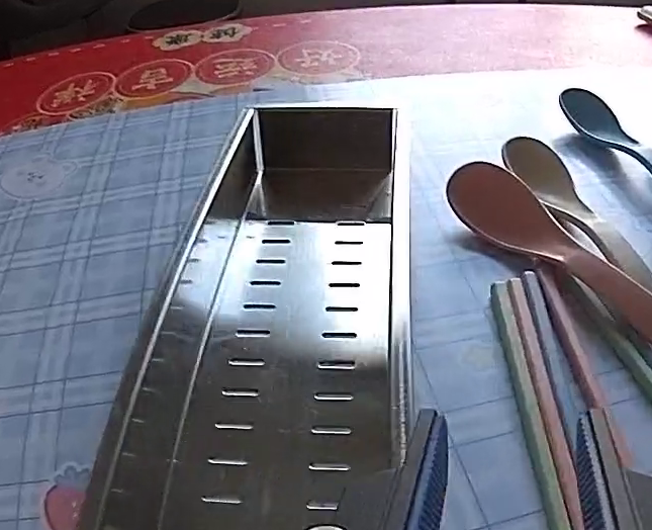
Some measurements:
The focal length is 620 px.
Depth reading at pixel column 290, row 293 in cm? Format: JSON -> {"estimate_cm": 28.7}
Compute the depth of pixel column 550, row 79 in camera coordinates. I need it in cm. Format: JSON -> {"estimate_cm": 47.2}
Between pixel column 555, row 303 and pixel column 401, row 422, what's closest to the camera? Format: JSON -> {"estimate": "pixel column 401, row 422"}
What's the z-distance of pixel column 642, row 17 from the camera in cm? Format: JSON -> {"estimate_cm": 60.5}
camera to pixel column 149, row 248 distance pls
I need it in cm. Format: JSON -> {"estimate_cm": 32.3}
